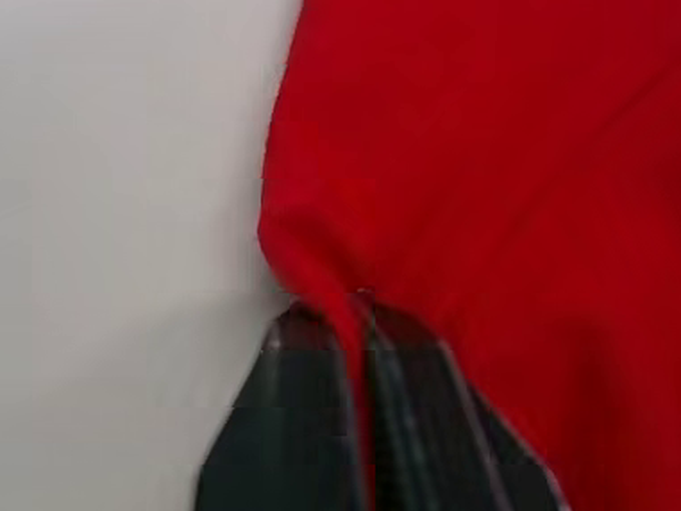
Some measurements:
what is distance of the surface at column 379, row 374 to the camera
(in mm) 73
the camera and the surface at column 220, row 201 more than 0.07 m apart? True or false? True.
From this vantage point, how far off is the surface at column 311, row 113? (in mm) 103
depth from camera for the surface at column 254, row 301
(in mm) 102
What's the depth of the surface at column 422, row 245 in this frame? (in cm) 9.9
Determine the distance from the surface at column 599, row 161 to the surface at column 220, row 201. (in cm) 5.8
